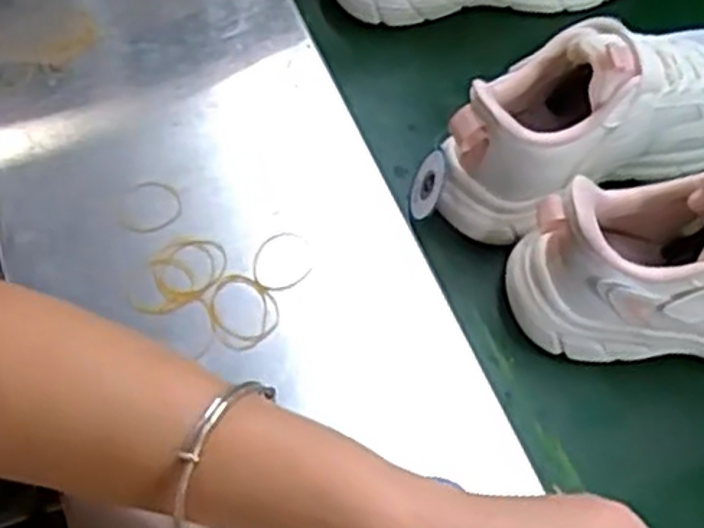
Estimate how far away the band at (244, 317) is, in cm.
53.2
